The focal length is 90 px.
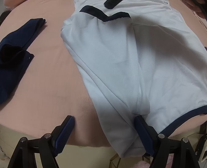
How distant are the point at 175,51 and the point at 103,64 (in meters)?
0.121

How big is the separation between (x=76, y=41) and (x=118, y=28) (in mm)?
62

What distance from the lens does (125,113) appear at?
99 mm

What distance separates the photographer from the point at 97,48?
0.116m

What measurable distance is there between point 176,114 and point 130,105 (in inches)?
2.88

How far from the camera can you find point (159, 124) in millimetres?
99

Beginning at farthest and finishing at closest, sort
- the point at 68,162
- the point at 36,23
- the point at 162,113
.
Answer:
the point at 68,162 → the point at 36,23 → the point at 162,113

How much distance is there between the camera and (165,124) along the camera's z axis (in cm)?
9.7

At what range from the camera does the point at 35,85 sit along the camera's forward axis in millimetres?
129

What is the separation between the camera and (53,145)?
0.189 ft

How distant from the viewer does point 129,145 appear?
9.1 cm

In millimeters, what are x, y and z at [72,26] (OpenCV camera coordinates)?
(-49, -91, 123)

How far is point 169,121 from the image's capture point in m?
0.097

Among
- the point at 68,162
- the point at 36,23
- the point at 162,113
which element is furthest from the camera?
the point at 68,162

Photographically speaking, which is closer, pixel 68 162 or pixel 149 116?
pixel 149 116

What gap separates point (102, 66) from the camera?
0.111 metres

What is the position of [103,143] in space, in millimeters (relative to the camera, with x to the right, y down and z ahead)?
(0, 79, 107)

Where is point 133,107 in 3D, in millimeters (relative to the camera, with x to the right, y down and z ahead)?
(34, 27, 101)

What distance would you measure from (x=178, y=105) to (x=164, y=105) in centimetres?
2.6

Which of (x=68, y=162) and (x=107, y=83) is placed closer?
(x=107, y=83)

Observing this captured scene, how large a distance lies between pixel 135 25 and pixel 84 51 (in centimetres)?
9.1

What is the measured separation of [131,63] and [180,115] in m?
0.103
